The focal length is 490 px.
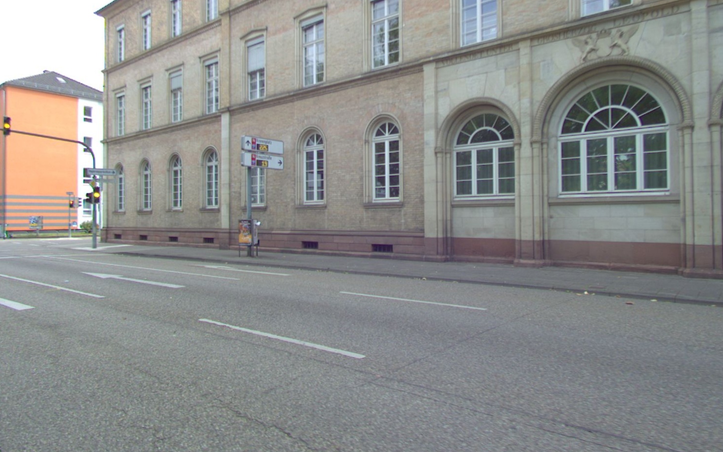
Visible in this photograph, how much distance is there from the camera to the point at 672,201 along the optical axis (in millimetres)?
11111

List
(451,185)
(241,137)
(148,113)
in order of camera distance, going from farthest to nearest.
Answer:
(148,113) → (241,137) → (451,185)

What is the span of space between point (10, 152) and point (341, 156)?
3602 cm

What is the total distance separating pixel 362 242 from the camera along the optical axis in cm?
1610

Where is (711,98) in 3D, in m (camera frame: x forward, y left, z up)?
(10.28, -7.28, 2.59)

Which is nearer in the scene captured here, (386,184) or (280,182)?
(386,184)

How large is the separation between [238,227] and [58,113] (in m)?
31.8

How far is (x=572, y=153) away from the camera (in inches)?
500

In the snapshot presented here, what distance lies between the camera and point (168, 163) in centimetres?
2436

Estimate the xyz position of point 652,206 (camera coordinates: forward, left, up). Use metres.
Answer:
(11.37, -6.63, 0.43)

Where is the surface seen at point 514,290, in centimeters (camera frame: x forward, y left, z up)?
(970, -299, -122)

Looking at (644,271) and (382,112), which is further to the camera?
(382,112)

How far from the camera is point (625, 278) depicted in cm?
1068

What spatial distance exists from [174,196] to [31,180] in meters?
24.0

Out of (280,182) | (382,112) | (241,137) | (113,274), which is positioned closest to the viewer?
(113,274)

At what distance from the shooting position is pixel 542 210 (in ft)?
41.4

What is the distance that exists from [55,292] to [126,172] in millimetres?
19455

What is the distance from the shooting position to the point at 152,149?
2529 centimetres

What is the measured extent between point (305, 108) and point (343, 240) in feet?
16.4

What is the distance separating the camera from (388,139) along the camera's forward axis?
15.7 meters

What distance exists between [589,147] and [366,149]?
22.0ft

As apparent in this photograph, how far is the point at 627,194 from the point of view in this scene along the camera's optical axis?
1175 cm

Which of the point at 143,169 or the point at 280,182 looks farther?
the point at 143,169
